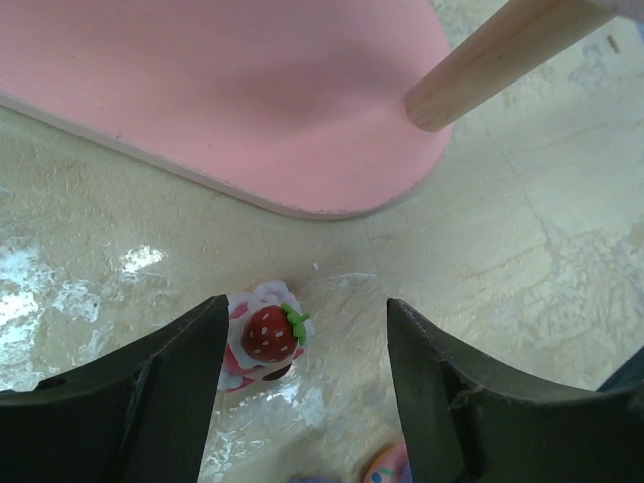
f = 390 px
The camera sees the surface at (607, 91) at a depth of 34.5 centimetres.
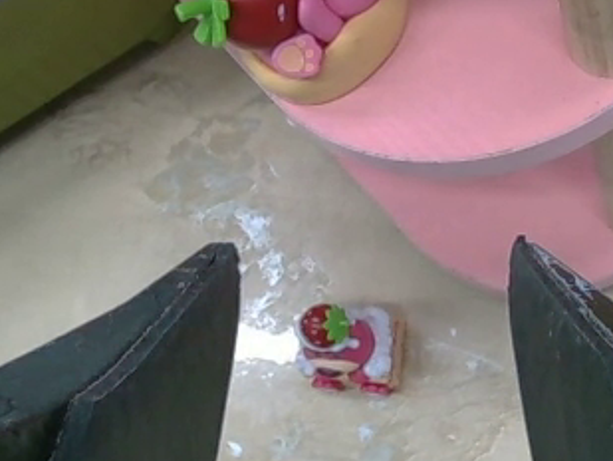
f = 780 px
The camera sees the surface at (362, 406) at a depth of 42.8 centimetres.
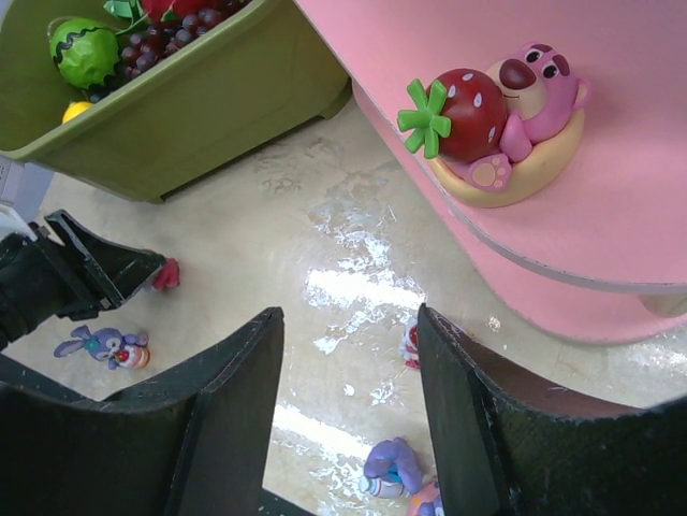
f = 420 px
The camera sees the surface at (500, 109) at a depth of 13.7 centimetres.
